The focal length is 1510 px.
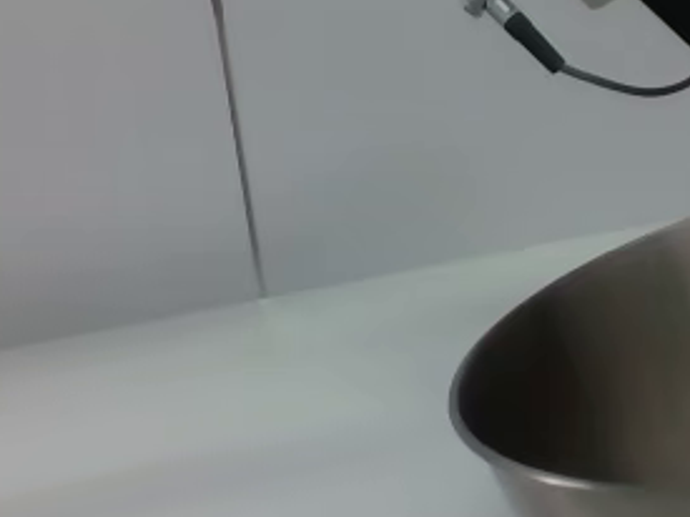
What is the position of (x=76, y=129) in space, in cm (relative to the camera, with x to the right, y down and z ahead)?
(-16.0, -7.8, 93.4)

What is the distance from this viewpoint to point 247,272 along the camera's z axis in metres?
0.97

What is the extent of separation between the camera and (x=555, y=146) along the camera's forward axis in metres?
0.99

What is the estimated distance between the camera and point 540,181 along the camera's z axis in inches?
39.11

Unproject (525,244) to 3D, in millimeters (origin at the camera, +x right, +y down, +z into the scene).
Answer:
(120, -9, 1002)

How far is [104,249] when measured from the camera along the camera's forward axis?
95.3 centimetres

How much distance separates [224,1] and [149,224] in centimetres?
14.5

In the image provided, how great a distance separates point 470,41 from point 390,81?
0.191 feet

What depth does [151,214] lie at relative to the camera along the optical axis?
0.95m

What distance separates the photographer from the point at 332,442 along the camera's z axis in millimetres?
711

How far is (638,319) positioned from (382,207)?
43.0 centimetres

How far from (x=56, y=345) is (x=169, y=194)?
0.369ft

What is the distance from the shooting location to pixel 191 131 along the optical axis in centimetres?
94.6

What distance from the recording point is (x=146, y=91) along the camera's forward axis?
36.83 inches

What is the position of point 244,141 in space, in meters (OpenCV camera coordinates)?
(-0.062, -0.073, 0.952)

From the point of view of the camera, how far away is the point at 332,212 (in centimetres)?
97.2
